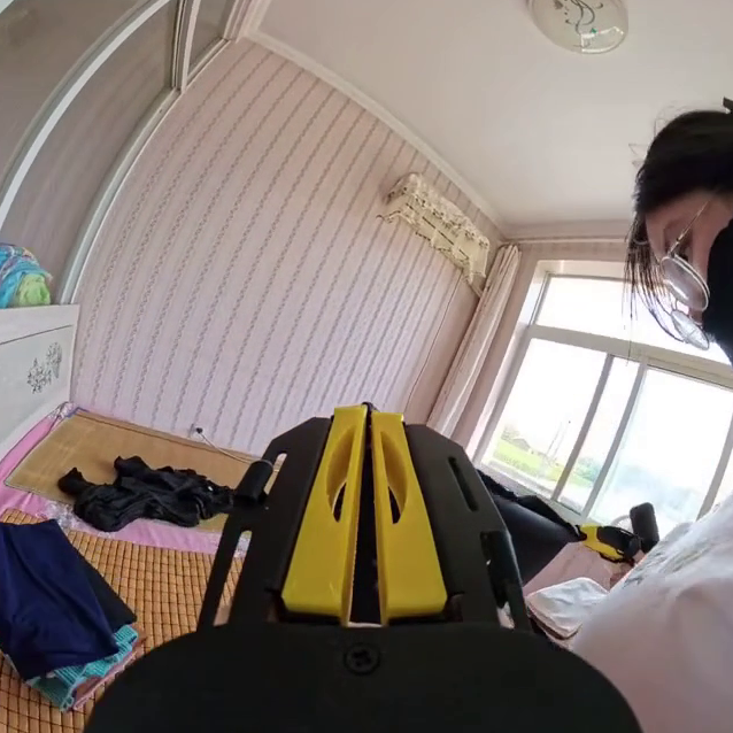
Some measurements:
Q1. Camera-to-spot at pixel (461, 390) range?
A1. 3.10 m.

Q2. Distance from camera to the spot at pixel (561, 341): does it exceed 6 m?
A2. Nope.

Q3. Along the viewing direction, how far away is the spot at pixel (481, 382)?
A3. 3.14 m.

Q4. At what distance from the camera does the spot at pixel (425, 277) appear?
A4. 3.03 m.

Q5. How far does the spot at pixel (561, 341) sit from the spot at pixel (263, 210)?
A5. 2.86 m.

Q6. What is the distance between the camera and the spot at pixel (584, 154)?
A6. 1.83 m.

